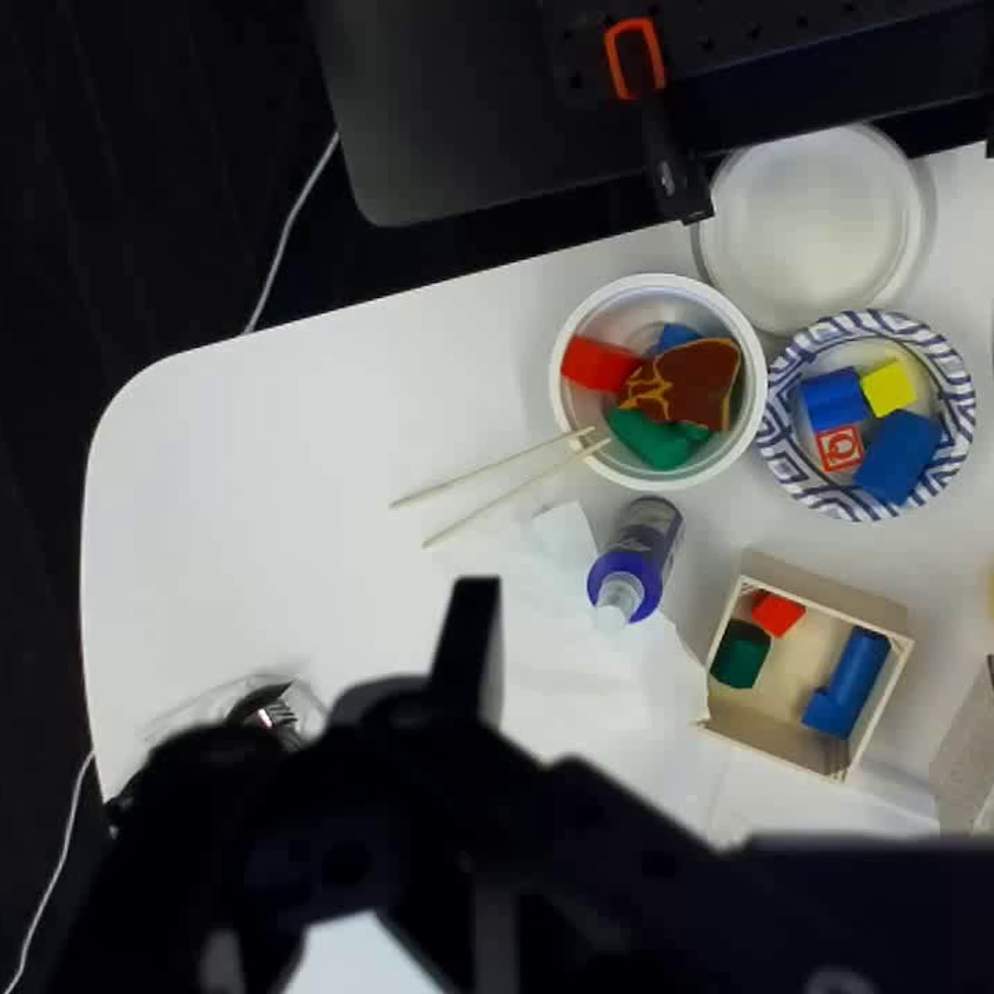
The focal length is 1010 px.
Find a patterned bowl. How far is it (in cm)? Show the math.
Pixel: (860, 340)
Endpoints: (845, 519), (892, 313)
Apparent size = sqrt((892 - 845)^2 + (519 - 313)^2) = 211 px
Real size ≈ 15.0 cm
Depth = focal length * real size / apparent size = 1010 * 15.0 / 211 = 71.8 cm
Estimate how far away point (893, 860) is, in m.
0.094
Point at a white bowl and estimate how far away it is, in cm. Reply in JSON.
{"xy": [634, 305], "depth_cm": 72.7}
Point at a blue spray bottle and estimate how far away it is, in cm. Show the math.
Pixel: (627, 577)
Endpoints: (604, 548), (666, 579)
Apparent size = sqrt((666 - 604)^2 + (579 - 548)^2) = 69 px
Real size ≈ 4.6 cm
Depth = focal length * real size / apparent size = 1010 * 4.6 / 69 = 67.3 cm
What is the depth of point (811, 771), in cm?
77.0
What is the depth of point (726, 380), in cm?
71.1
